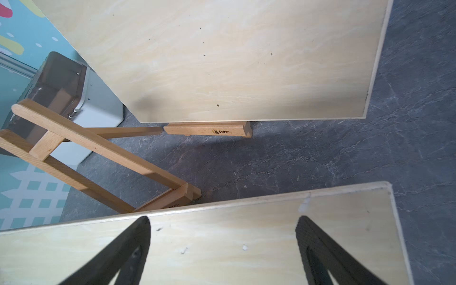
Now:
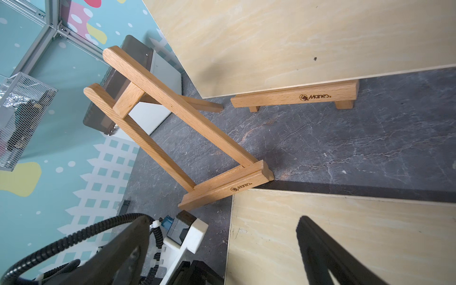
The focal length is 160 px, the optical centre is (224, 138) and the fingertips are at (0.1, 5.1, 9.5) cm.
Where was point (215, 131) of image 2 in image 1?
[141, 164]
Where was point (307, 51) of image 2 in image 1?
[211, 100]
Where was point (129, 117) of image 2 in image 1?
[51, 158]
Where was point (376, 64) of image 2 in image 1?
[253, 114]
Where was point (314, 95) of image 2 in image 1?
[221, 131]
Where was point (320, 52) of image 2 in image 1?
[219, 102]
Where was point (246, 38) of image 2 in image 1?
[166, 83]
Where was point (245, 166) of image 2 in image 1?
[174, 189]
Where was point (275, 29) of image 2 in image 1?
[186, 82]
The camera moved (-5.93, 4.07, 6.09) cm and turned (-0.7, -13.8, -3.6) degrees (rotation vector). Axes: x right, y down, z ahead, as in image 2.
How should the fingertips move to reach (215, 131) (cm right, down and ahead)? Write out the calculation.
In image 1: (141, 164)
Lens distortion: small
Corrected for the turn = (141, 164) rotated by (0.7, 13.8, 3.6) degrees = (184, 156)
Parallax in x = 184 - 215 = -31 px
Pixels from centre = 184 - 224 = -40 px
Depth = (focal length · move right - pixels from centre · move ahead) / parallax = (160 · (-5.93) - (-40) · 6.09) / (-31) = (-948.8 - (-243.6)) / (-31) = -705.2 / (-31) = 22.7 cm
Right of the camera = (x - centre x) · depth / focal length = (215 - 224) · 22.7 / 160 = -1.3 cm
Down from the camera = (y - centre y) · depth / focal length = (131 - 138) · 22.7 / 160 = -1.0 cm
Offset = (right, down, depth) - fingertips = (-1.3, -1.0, 22.7) - (0.1, 5.1, 9.5) = (-1.4, -6.1, 13.2) cm
Between the fingers? no
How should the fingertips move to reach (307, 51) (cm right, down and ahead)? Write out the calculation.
In image 1: (211, 100)
Lens distortion: small
Corrected for the turn = (211, 100) rotated by (0.7, 13.8, 3.6) degrees = (252, 98)
Parallax in x = 252 - 307 = -55 px
Pixels from centre = 252 - 224 = 28 px
Depth = (focal length · move right - pixels from centre · move ahead) / parallax = (160 · (-5.93) - 28 · 6.09) / (-55) = (-948.8 - 170.52) / (-55) = -1119.32 / (-55) = 20.4 cm
Right of the camera ≈ 10.7 cm
Down from the camera ≈ -10.3 cm
Offset = (right, down, depth) - fingertips = (10.7, -10.3, 20.4) - (0.1, 5.1, 9.5) = (10.6, -15.4, 10.9) cm
Between the fingers? no
